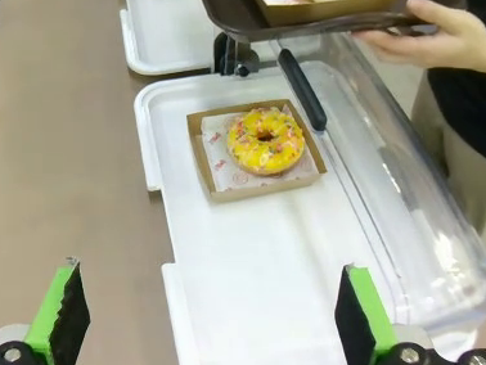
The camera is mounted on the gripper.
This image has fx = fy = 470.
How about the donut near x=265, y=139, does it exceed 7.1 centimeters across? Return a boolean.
True
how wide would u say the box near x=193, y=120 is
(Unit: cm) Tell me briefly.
From the image, the width of the box near x=193, y=120 is estimated at 14.9 centimeters.
